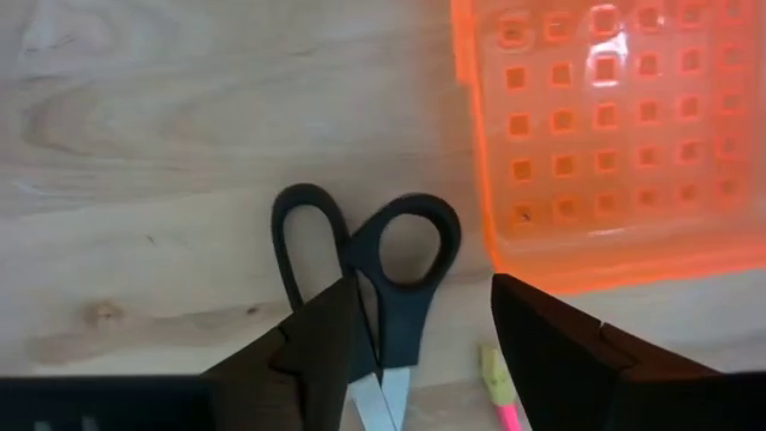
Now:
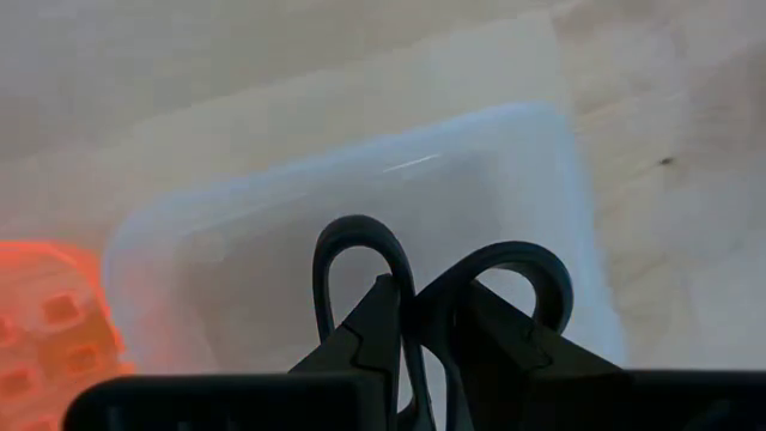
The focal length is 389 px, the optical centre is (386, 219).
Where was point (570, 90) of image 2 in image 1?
out of view
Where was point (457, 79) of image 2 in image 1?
out of view
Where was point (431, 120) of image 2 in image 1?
out of view
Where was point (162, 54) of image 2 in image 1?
out of view
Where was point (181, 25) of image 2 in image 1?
out of view
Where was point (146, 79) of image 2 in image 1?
out of view
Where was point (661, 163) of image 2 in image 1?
out of view
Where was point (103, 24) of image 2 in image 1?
out of view
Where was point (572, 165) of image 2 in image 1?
out of view
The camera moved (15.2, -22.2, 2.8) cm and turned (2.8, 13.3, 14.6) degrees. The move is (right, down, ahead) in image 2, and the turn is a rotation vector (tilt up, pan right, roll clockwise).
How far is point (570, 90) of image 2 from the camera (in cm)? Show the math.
In image 1: out of view, so can't triangulate
Estimated depth ~ 17.1 cm
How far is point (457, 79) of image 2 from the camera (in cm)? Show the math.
In image 1: out of view, so can't triangulate
Estimated depth ~ 15.6 cm
